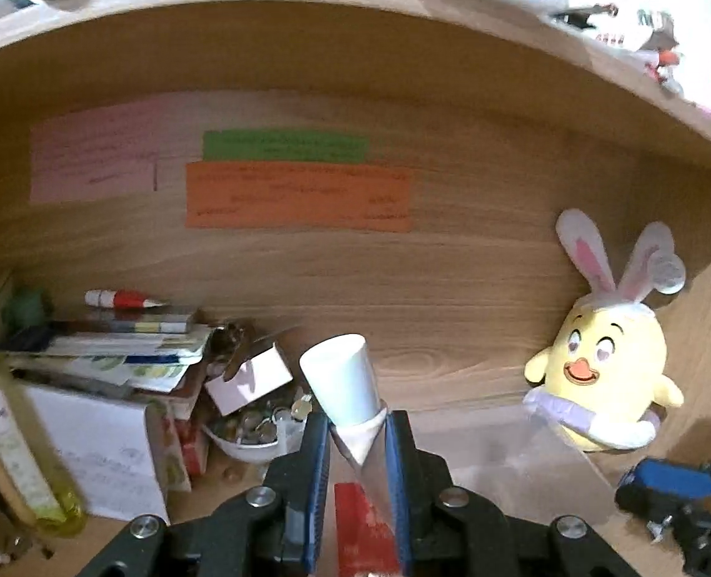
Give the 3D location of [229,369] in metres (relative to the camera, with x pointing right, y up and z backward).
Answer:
(-0.101, -0.064, -0.290)

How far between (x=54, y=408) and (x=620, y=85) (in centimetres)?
40.2

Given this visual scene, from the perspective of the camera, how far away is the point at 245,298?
0.367m

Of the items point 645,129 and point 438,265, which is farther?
point 438,265

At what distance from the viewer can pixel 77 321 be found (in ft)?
0.959

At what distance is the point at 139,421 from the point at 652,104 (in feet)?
1.227

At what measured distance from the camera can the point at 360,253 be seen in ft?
1.230

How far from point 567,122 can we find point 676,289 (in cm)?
22.6

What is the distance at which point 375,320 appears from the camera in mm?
403

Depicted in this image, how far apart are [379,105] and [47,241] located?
0.354 meters

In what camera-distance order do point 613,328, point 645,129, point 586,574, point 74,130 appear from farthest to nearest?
point 613,328 > point 74,130 > point 645,129 > point 586,574

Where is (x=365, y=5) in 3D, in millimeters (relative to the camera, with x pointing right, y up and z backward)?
(4, 110, -119)

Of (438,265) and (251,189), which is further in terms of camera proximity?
(438,265)

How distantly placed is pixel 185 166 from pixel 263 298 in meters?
0.149

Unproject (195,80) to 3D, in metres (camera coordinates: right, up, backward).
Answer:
(-0.126, 0.169, -0.255)

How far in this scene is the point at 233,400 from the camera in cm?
31.2

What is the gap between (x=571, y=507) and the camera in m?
0.266

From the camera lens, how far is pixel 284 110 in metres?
0.312

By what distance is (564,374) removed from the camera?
374 mm

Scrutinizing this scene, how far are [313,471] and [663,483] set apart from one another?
21.5 cm

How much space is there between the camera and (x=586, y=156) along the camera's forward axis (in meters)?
0.374

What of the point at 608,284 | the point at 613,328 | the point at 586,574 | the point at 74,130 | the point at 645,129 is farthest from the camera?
the point at 608,284

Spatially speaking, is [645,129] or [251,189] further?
[251,189]
